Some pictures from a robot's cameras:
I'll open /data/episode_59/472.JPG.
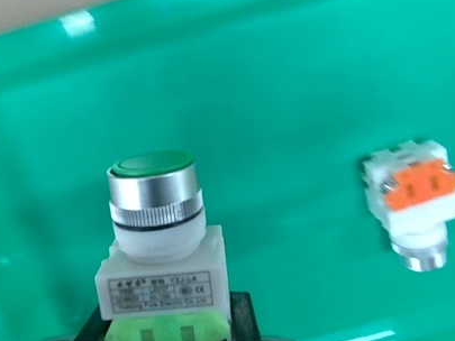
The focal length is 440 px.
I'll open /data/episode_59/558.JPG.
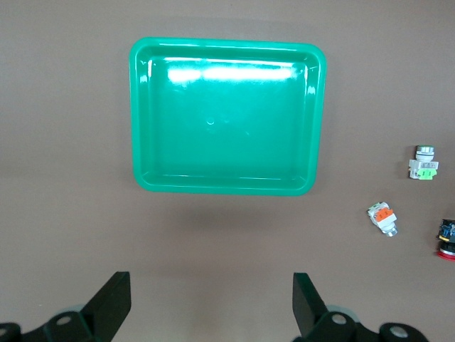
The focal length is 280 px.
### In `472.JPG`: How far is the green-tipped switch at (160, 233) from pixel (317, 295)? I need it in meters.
0.170 meters

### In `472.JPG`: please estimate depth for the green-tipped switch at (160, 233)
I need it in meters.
0.122 meters

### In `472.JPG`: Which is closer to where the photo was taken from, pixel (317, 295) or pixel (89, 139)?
pixel (89, 139)

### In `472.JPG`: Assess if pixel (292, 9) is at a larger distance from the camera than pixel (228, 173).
no

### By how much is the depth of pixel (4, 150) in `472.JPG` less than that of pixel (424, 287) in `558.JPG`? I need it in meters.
0.386 meters

